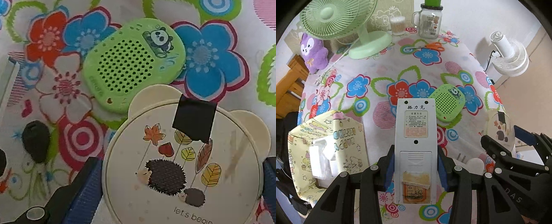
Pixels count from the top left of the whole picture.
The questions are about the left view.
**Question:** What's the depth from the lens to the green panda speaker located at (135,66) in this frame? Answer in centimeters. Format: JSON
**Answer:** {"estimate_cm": 22.5}

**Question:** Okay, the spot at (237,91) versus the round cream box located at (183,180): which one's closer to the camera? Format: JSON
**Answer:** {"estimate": "round cream box located at (183,180)"}

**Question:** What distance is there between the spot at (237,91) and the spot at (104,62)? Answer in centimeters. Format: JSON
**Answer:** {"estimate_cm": 12.1}

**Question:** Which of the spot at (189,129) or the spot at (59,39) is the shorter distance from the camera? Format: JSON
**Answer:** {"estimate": "spot at (189,129)"}

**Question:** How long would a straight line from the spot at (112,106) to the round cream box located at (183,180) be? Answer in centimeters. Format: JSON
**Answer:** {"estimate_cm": 12.1}

